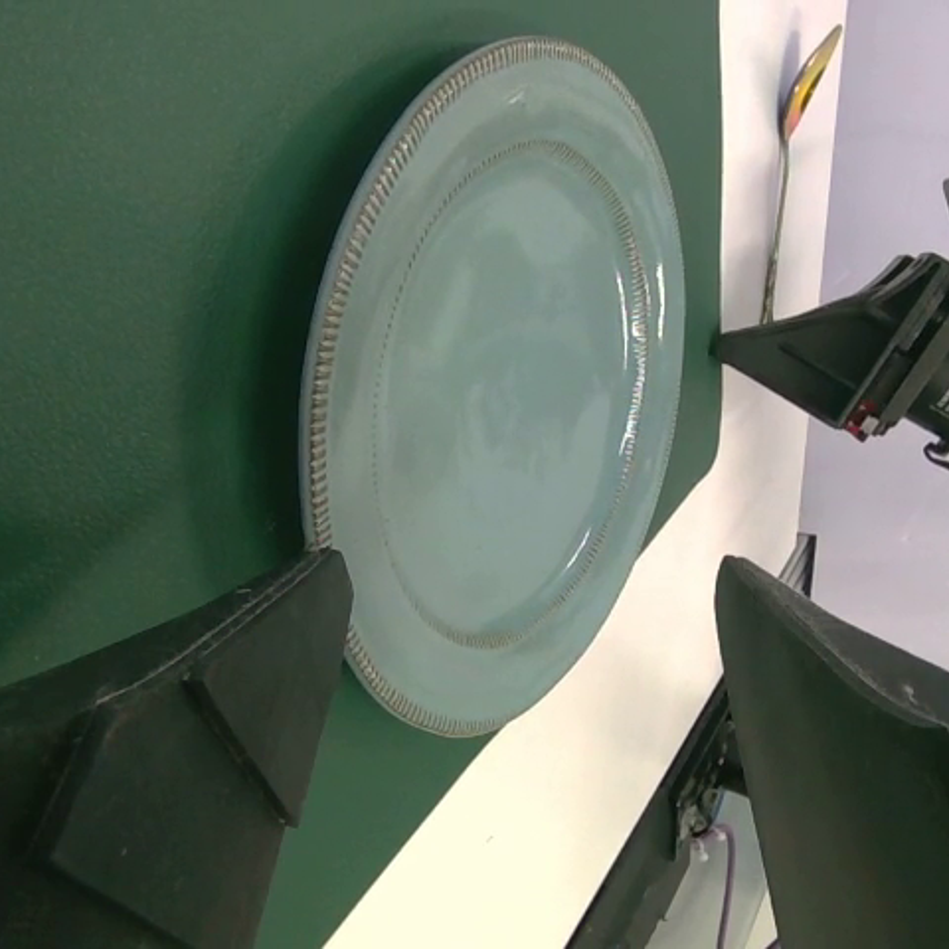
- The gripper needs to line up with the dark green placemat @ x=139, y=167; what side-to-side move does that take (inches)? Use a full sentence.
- The arm's lateral step to align the jaws with the dark green placemat @ x=139, y=167 is 2.9 in to the left.
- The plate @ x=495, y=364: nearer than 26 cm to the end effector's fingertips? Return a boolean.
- true
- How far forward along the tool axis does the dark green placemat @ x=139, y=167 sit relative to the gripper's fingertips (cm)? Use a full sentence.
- Looking down the gripper's axis, the fingertips are behind the dark green placemat @ x=139, y=167 by 5.5 cm.
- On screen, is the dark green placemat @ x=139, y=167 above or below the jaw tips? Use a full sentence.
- In the image, the dark green placemat @ x=139, y=167 is above the jaw tips.
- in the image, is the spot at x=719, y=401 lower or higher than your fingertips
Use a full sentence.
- The spot at x=719, y=401 is higher in the image.
